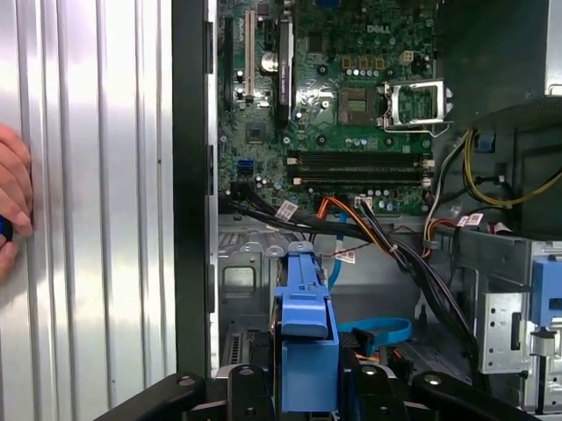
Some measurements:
Tell me how far into the scene the point at (194, 246) sits, measured from the camera.
216 mm
What's the spatial distance between the point at (491, 53) and the point at (62, 180)?
439 mm
I want to know how far the point at (500, 21) is from the camera.
290 mm
Depth of the point at (62, 180) from the viewer?
374 mm
Can you tell if the point at (534, 344) is closer to the camera than the point at (422, 302)? Reply YES or NO.
YES
